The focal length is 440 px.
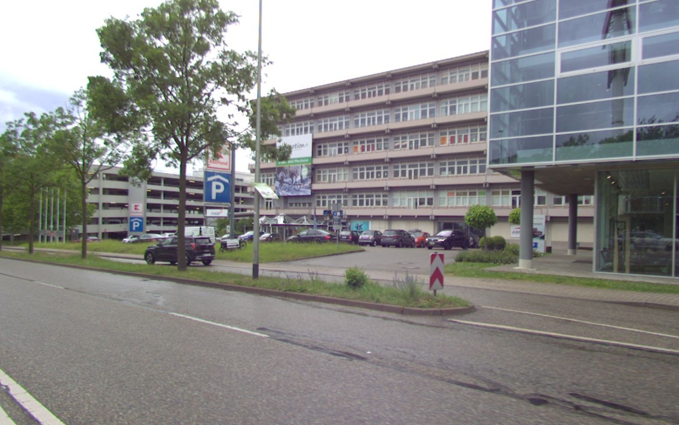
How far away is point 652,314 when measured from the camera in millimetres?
8888

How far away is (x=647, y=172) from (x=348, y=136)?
55.3 metres

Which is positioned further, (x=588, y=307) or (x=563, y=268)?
(x=563, y=268)

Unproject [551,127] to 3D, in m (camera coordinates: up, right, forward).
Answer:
(3.08, 7.95, 16.61)

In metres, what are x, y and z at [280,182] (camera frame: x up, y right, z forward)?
(5.24, -10.70, 79.33)

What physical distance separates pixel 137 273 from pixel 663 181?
2386 centimetres

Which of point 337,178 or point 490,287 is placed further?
point 337,178

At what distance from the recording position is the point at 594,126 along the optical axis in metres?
17.4

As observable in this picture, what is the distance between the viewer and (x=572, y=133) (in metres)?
16.3

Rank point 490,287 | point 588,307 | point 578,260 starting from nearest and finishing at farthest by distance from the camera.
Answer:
point 588,307 → point 490,287 → point 578,260

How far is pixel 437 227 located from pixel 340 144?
21.7 m

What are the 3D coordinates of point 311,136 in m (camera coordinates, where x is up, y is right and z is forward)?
(12.64, -4.86, 75.57)

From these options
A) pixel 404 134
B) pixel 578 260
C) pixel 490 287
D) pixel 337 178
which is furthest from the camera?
pixel 337 178

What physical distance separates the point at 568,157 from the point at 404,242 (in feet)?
69.0

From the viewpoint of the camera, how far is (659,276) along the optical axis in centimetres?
1633

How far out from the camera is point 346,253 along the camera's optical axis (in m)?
27.5

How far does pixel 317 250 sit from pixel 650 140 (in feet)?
58.1

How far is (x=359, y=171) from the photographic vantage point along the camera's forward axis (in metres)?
71.5

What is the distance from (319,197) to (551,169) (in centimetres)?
5923

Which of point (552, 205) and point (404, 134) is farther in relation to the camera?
point (404, 134)

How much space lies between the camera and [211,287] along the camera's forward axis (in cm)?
1311

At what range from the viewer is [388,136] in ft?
225

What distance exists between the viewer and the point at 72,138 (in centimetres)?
2101
